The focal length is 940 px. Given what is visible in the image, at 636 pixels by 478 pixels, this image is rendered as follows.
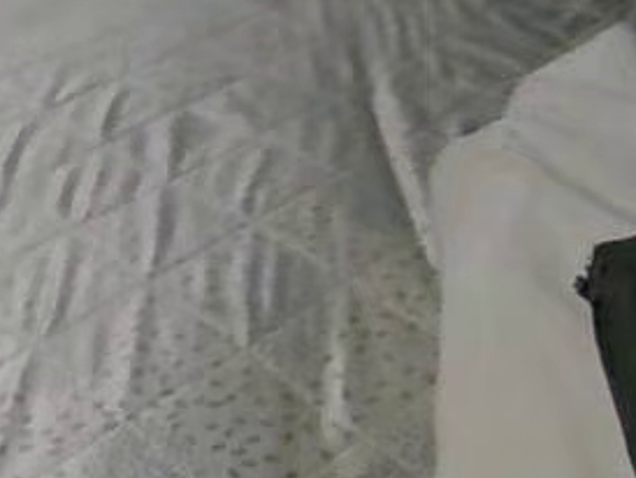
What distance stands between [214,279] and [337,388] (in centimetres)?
13.1

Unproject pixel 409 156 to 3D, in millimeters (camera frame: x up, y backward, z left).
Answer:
(66, -775, -72)

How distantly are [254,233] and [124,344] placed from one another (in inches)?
5.58

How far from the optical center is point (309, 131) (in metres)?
0.813

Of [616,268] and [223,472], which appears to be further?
[223,472]

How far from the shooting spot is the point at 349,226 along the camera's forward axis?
2.309 feet

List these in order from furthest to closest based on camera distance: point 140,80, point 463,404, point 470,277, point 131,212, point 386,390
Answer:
point 140,80, point 131,212, point 386,390, point 470,277, point 463,404

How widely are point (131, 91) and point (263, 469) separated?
467 millimetres

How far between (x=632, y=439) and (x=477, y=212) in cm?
44.0

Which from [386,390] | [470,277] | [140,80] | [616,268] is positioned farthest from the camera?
[140,80]

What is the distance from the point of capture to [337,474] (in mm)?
528

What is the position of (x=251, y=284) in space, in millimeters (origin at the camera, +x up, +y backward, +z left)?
(-31, -655, 47)

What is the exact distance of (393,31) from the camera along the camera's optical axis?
95.0 centimetres

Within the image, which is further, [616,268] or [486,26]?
[486,26]

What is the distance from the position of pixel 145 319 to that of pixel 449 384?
0.245m

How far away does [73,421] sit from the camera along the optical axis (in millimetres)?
557

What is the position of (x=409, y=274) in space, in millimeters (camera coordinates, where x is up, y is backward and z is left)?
(-24, -659, -61)

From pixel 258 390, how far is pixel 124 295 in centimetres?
13.1

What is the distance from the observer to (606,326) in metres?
0.108

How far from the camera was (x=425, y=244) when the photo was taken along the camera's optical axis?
684 millimetres

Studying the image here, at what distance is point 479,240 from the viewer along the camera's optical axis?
0.511 meters

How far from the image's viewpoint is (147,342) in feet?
1.999

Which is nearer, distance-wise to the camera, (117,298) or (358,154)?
(117,298)
